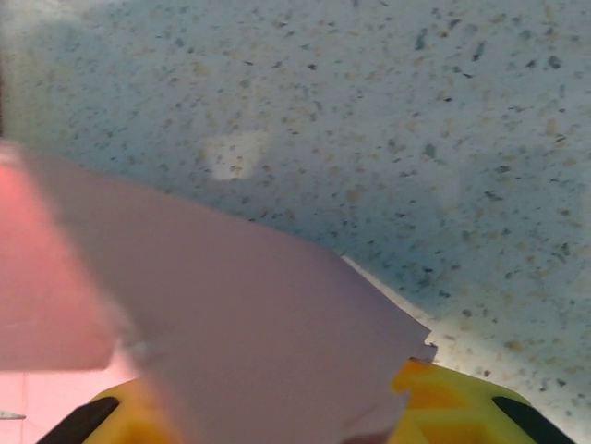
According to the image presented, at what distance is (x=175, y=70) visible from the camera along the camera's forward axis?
150mm

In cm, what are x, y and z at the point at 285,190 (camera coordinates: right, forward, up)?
(-0.4, 12.8, 1.3)

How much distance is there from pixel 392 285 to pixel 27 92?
23.2 cm

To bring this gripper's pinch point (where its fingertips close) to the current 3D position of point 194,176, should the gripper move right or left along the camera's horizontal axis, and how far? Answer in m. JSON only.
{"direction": "left", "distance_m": 0.044}

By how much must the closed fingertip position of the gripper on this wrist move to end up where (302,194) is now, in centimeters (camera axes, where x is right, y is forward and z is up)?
(0.1, 3.2, 4.5)

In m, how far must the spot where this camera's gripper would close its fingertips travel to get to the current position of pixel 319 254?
0.03

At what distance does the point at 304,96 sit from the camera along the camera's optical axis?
12.2 cm

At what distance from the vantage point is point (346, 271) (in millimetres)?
110

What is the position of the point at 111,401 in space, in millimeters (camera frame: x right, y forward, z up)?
(-32, 61, -30)

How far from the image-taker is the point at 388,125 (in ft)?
0.36

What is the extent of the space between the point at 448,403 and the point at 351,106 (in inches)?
3.41

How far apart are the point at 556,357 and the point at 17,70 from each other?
0.956ft

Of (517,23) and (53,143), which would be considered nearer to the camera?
(517,23)

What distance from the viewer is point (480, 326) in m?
0.10

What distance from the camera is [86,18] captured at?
0.582ft

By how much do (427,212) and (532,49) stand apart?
0.05m

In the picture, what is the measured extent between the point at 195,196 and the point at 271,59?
6.1 centimetres

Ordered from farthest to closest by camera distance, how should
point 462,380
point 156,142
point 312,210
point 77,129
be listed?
point 77,129 → point 156,142 → point 312,210 → point 462,380

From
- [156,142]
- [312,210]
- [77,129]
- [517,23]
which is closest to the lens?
[517,23]

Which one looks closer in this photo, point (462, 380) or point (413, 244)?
point (462, 380)

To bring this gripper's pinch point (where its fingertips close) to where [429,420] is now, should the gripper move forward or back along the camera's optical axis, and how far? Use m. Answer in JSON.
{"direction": "back", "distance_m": 0.037}

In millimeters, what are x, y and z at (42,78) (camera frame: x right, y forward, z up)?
(-143, 201, 83)

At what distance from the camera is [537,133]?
9.1 centimetres

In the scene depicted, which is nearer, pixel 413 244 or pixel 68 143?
pixel 413 244

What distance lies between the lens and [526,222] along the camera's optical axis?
0.09 metres

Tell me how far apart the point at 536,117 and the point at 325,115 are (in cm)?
5.9

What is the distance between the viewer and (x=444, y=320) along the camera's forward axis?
10.5cm
